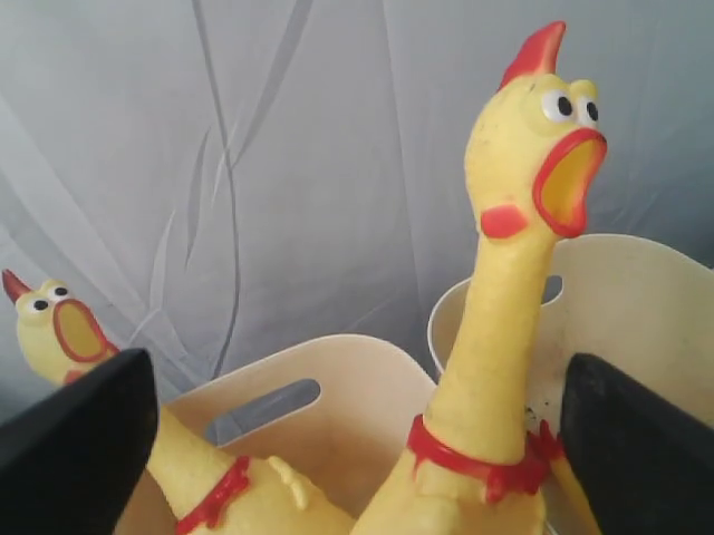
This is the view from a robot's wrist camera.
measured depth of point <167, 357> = 0.54 m
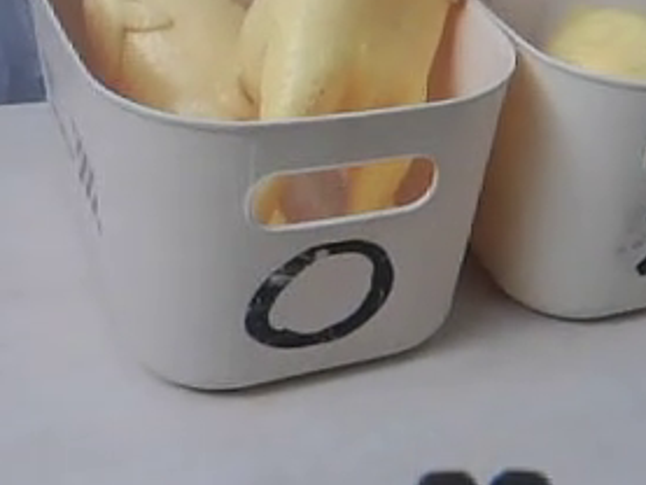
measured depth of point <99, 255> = 0.52 m
